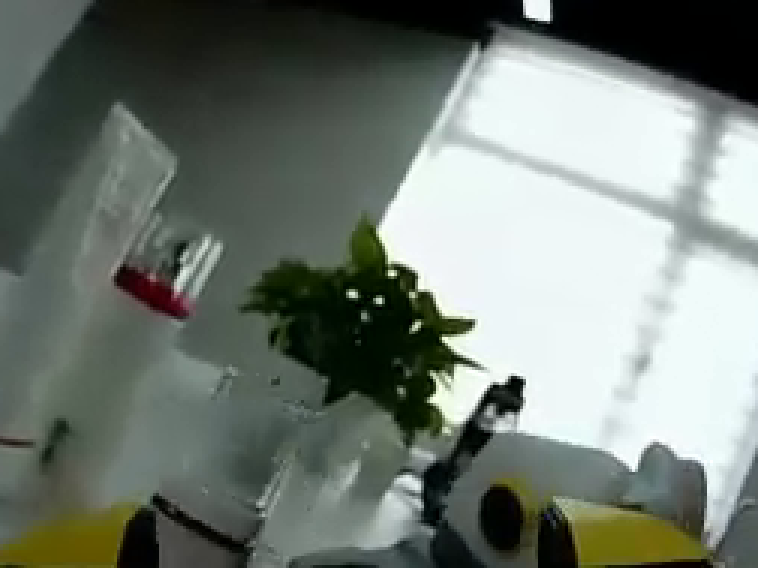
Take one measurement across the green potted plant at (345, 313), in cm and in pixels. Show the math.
True size: about 31.1 cm
Endpoints: (292, 261), (434, 400)
Apparent size = sqrt((434 - 292)^2 + (400 - 261)^2) = 199 px
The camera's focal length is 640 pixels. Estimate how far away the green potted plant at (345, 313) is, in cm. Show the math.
Distance = focal length * true size / apparent size = 640 * 31.1 / 199 = 100.0 cm
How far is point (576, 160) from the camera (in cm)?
249.3
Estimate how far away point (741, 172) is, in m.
2.32
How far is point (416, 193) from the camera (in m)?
2.58
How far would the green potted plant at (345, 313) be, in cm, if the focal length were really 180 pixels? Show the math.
Distance = focal length * true size / apparent size = 180 * 31.1 / 199 = 28.1 cm
